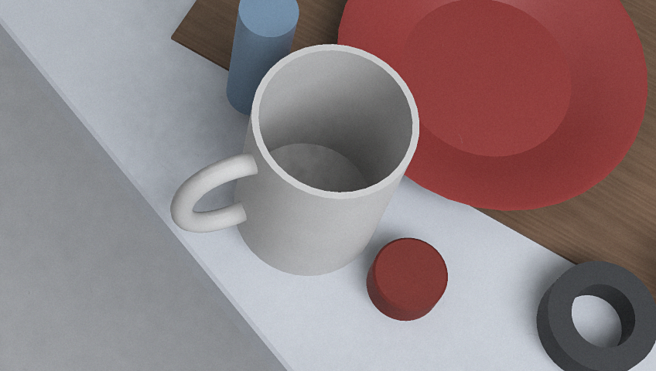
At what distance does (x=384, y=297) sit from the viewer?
0.620 metres

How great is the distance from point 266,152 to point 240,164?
0.056ft

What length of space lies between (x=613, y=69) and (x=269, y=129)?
0.193m

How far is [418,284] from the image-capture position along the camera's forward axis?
0.624m

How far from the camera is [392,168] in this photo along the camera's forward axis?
60.0cm

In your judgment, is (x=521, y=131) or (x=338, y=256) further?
(x=521, y=131)

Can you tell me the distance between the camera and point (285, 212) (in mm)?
569

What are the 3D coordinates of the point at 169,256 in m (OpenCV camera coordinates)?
(-0.187, 0.083, 1.531)

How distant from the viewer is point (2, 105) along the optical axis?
1571 mm

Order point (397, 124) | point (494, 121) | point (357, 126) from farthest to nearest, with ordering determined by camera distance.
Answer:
1. point (494, 121)
2. point (357, 126)
3. point (397, 124)

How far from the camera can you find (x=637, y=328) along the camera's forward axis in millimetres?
630

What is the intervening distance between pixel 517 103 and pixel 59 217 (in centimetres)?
94.6

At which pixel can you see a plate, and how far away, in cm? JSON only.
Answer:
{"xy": [510, 92], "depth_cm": 68.5}

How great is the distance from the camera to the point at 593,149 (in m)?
0.667

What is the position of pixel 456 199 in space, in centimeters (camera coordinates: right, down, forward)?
(6.3, 0.7, 64.0)

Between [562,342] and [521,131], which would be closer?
[562,342]

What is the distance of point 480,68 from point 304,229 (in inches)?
6.45

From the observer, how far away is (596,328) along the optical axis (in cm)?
65.0

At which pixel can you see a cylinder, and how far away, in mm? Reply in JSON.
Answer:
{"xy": [407, 279], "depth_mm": 624}
